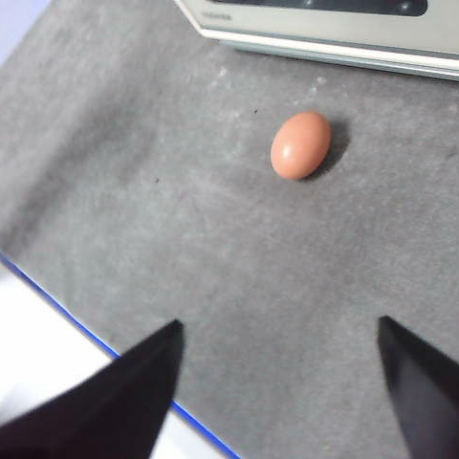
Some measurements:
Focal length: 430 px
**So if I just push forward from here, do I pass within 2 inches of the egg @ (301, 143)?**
yes

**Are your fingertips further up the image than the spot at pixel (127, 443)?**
yes

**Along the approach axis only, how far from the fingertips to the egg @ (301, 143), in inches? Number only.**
9.1

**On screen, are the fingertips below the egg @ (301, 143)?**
yes

